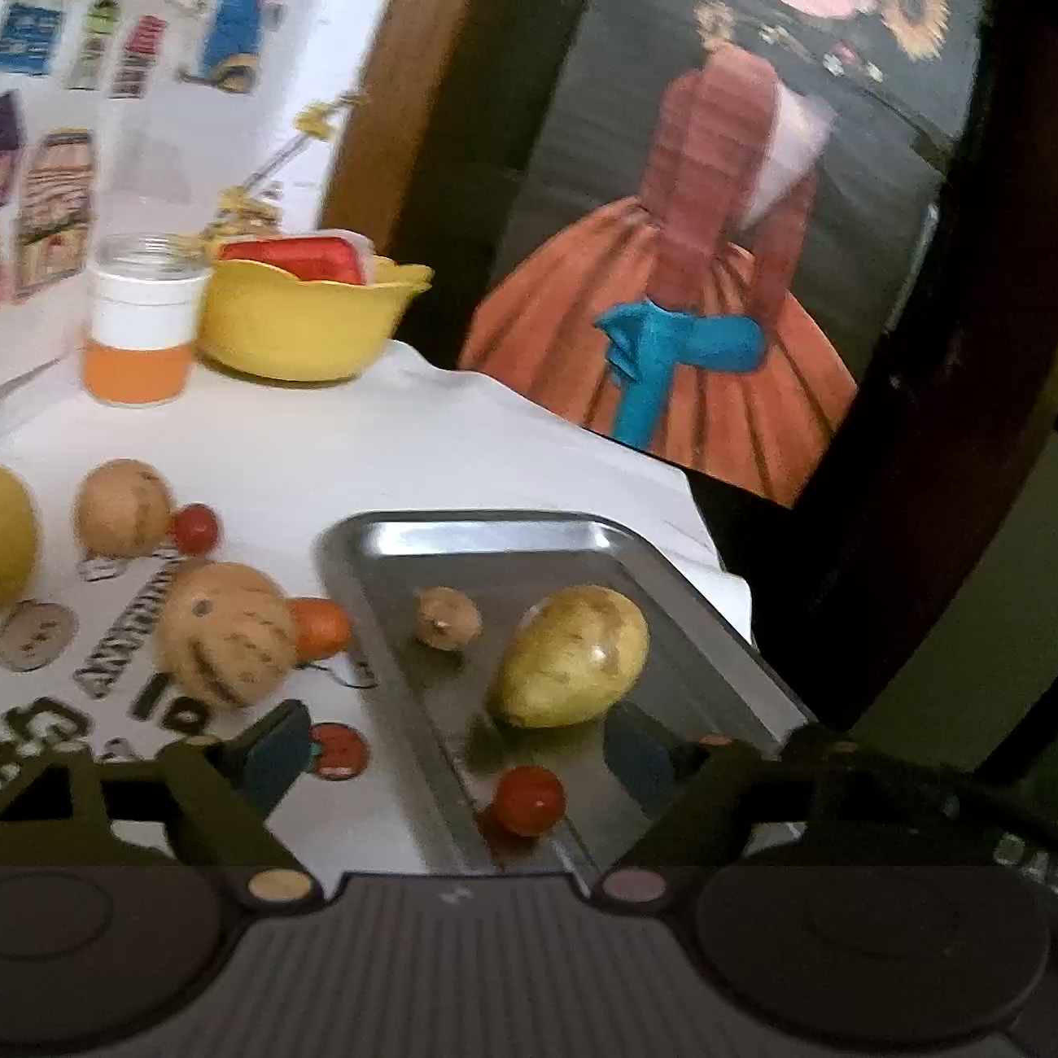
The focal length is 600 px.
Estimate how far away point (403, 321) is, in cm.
79.5
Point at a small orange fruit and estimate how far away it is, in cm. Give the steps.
Pixel: (322, 627)
Edge pixels: (317, 598), (325, 658)
Size in pixels = sqrt((325 - 317)^2 + (658 - 598)^2) = 61 px
Real size ≈ 2.3 cm
Distance = focal length * real size / size in pixels = 600 * 2.3 / 61 = 22.6 cm
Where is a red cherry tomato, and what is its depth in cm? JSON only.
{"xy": [527, 800], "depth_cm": 18.6}
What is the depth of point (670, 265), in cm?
71.3
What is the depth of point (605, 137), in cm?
62.3
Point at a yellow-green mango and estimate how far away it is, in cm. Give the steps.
Pixel: (574, 656)
Edge pixels: (540, 728), (610, 588)
Size in pixels = sqrt((610 - 540)^2 + (728 - 588)^2) = 157 px
Real size ≈ 6.1 cm
Distance = focal length * real size / size in pixels = 600 * 6.1 / 157 = 23.3 cm
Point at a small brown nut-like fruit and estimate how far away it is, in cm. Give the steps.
Pixel: (448, 619)
Edge pixels: (416, 617), (481, 621)
Size in pixels = sqrt((481 - 416)^2 + (621 - 617)^2) = 65 px
Real size ≈ 2.8 cm
Distance = focal length * real size / size in pixels = 600 * 2.8 / 65 = 25.8 cm
